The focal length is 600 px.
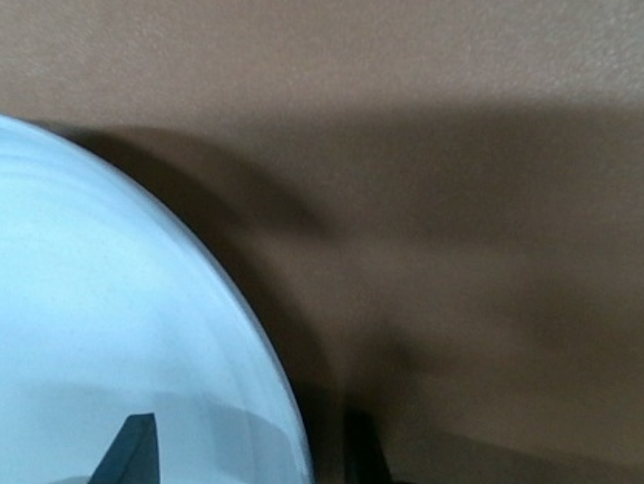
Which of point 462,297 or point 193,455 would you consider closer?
point 462,297

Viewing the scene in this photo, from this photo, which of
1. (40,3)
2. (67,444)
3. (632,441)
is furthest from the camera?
(67,444)

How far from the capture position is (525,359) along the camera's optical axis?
0.453 ft

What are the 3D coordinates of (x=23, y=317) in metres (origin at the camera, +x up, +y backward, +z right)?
(-0.024, -0.183, -0.094)

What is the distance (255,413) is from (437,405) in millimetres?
47

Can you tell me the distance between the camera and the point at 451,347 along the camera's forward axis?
0.471 ft

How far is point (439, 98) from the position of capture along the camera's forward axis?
0.434 ft

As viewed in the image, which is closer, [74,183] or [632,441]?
[632,441]

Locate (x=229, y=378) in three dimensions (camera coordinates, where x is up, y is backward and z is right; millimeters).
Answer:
(-37, -161, -25)

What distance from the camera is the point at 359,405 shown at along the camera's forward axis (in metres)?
0.155

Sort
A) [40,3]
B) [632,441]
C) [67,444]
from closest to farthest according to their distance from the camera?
[632,441] → [40,3] → [67,444]

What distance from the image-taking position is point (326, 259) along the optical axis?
0.491 feet

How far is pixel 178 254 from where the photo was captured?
0.157 m

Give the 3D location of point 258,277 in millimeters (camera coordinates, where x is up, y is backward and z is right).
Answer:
(-9, -158, -17)

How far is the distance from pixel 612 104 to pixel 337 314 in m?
0.077

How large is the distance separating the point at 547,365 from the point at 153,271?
10.2cm

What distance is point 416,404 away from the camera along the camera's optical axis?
0.491 feet

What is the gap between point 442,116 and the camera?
0.133 meters

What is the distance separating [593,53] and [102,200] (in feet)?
0.409

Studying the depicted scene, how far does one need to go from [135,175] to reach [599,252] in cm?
11.8

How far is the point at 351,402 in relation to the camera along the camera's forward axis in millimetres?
156

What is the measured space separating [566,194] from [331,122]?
0.177 feet
